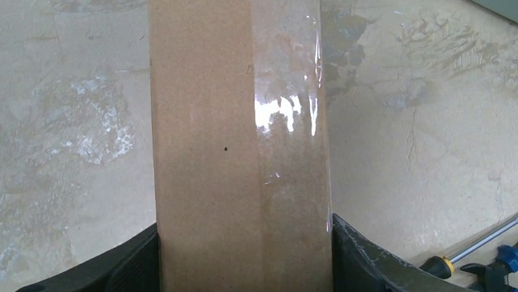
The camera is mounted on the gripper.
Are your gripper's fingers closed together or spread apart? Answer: They are spread apart, one on each side of the cardboard.
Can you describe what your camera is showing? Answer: A brown cardboard piece with a strip of shiny clear tape sits between two dark gripper fingers above a scuffed, pale surface, with a screwdriver at the lower right.
Are my fingertips within 45cm of the screwdriver located at (440, 266)? Answer: Yep.
What lateral correction lines the TCP up with the glossy tape located at (287, 111)? Report lengths in cm. Leave out the unit. Positive means right. Answer: 1.3
